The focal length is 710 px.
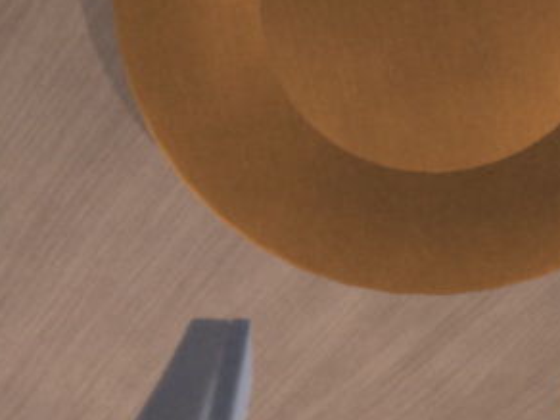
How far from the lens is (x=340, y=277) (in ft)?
1.073

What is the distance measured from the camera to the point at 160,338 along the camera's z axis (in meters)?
0.377

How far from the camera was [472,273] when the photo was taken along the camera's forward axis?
12.77 inches

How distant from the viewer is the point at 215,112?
0.980 ft

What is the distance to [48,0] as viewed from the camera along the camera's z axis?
0.293m
